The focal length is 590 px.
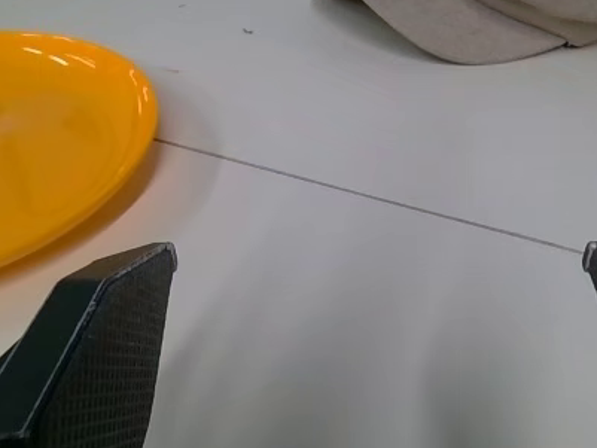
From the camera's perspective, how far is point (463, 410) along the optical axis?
0.593ft

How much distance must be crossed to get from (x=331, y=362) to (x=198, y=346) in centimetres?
4.4

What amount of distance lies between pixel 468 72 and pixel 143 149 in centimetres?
21.6

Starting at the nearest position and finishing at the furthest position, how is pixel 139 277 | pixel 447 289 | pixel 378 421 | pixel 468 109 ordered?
1. pixel 139 277
2. pixel 378 421
3. pixel 447 289
4. pixel 468 109

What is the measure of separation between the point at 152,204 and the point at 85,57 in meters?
0.11

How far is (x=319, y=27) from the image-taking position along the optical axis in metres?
0.41

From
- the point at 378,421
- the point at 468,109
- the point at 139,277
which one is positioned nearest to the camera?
the point at 139,277

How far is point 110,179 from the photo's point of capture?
0.786 ft

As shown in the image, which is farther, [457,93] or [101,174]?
[457,93]

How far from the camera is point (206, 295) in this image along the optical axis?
21.3 centimetres

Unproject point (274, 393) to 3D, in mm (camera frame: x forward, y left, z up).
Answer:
(182, 7, -53)

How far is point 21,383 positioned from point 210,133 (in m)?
0.25

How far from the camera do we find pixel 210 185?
266 mm

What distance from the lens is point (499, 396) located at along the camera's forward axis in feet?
0.61

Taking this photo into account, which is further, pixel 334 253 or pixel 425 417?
pixel 334 253

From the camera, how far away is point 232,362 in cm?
19.0

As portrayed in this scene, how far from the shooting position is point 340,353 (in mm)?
196

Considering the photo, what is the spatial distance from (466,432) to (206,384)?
80mm

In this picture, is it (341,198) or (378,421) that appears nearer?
(378,421)

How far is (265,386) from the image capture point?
0.603 feet

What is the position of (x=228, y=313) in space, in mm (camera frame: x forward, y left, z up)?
(207, 25, -32)

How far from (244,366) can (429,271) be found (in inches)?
3.32

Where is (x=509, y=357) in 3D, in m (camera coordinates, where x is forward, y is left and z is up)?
(0.197, -0.071, -0.045)
